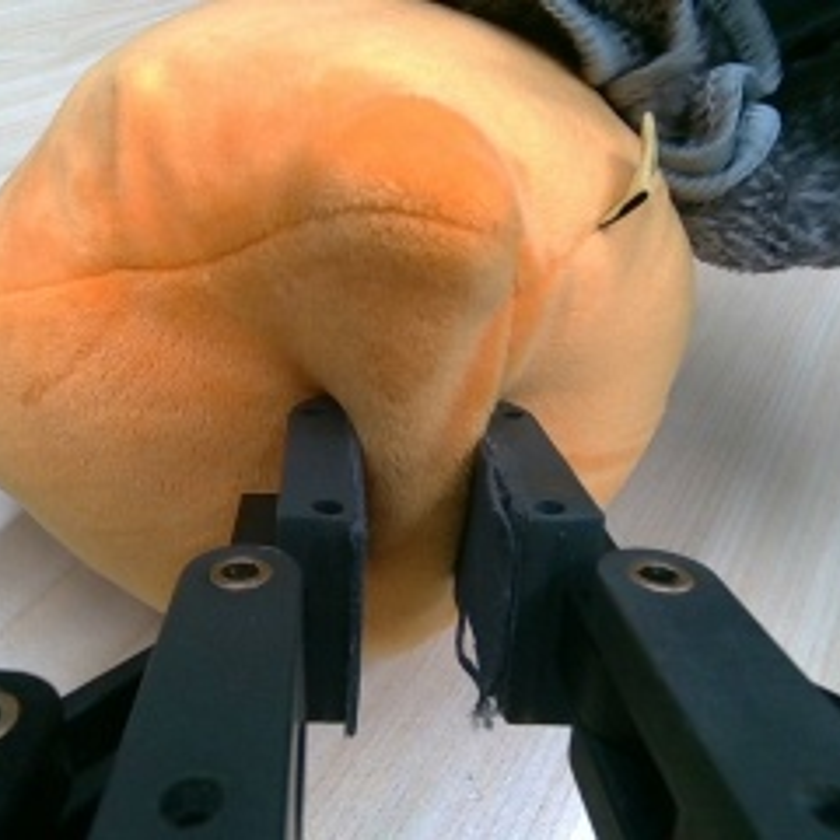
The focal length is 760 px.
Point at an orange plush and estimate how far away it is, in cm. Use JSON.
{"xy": [292, 222], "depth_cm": 9.0}
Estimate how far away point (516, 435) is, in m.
0.096
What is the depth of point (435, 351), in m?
0.089
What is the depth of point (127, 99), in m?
0.100
